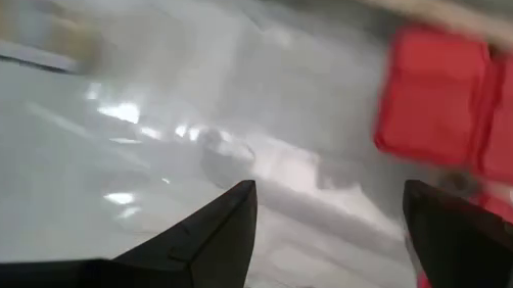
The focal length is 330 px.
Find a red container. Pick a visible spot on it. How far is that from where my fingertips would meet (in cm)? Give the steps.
Where the fingertips would meet: at (333, 193), depth: about 10.9 cm
Red container: at (494, 115), depth: about 15.9 cm
Forward = object depth - fingertip depth = 15.9 - 10.9 = 5.0 cm
Right of the fingertips: about 8.2 cm
Down from the fingertips: about -2.8 cm
Straight-line distance = sqrt(forward^2 + right^2 + down^2) = sqrt(5.0^2 + 8.2^2 + (-2.8)^2) = 10.0 cm
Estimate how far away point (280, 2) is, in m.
0.27
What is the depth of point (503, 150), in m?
0.16
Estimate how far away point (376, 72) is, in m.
0.26
